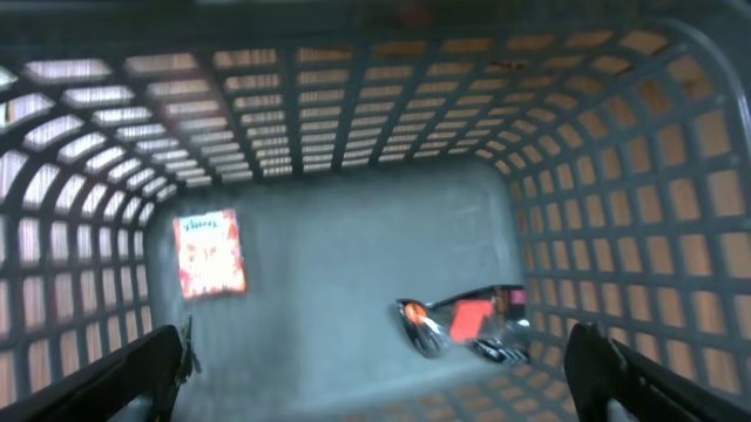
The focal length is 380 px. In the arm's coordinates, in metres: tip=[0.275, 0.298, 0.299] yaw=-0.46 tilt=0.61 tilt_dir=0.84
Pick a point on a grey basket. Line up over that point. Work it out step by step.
Grey basket: pixel (351, 152)
Going straight down, the gripper lands at: (321, 282)
Gap right in the picture ≈ 0.021 m
Gap up in the picture ≈ 0.115 m
Picture right, in the arm's axes = (cos(yaw), sin(yaw)) = (cos(-0.46), sin(-0.46)) = (0.896, -0.444)
Picture up, in the arm's axes = (-sin(yaw), cos(yaw)) = (0.444, 0.896)
Move = gap right × picture right + gap up × picture up = 0.021 × (0.896, -0.444) + 0.115 × (0.444, 0.896) = (0.070, 0.094) m
New position = tip + move = (0.275, 0.298) + (0.070, 0.094) = (0.345, 0.392) m
Length of the move = √(0.070² + 0.094²) = 0.117 m
Already lined up (within 0.02 m)? 0.117 ≥ 0.02, so no
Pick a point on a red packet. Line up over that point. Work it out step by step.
Red packet: pixel (211, 253)
Going straight down, the gripper lands at: (321, 282)
Gap right in the picture ≈ -0.094 m
Gap up in the picture ≈ 0.026 m
Picture right, in the arm's axes = (cos(yaw), sin(yaw)) = (cos(-0.46), sin(-0.46)) = (0.896, -0.444)
Picture up, in the arm's axes = (-sin(yaw), cos(yaw)) = (0.444, 0.896)
Move = gap right × picture right + gap up × picture up = -0.094 × (0.896, -0.444) + 0.026 × (0.444, 0.896) = (-0.073, 0.065) m
New position = tip + move = (0.275, 0.298) + (-0.073, 0.065) = (0.202, 0.363) m
Length of the move = √((-0.073)² + 0.065²) = 0.098 m
Already lined up (within 0.02 m)? 0.098 ≥ 0.02, so no
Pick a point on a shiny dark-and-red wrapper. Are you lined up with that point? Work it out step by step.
Shiny dark-and-red wrapper: pixel (462, 325)
Going straight down, the gripper lands at: (321, 282)
Gap right in the picture ≈ 0.143 m
Gap up in the picture ≈ -0.043 m
Picture right, in the arm's axes = (cos(yaw), sin(yaw)) = (cos(-0.46), sin(-0.46)) = (0.896, -0.444)
Picture up, in the arm's axes = (-sin(yaw), cos(yaw)) = (0.444, 0.896)
Move = gap right × picture right + gap up × picture up = 0.143 × (0.896, -0.444) + (-0.043) × (0.444, 0.896) = (0.109, -0.102) m
New position = tip + move = (0.275, 0.298) + (0.109, -0.102) = (0.384, 0.196) m
Length of the move = √(0.109² + (-0.102)²) = 0.149 m
Lined up (within 0.02 m)? 0.149 ≥ 0.02, so no
